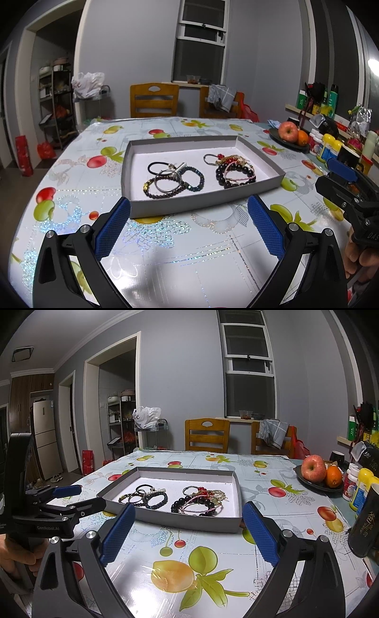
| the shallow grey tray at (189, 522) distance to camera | 224 mm |
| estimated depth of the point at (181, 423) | 1435 mm |
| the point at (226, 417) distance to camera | 1339 mm |
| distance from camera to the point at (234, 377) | 1216 mm |
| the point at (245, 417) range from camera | 1246 mm |
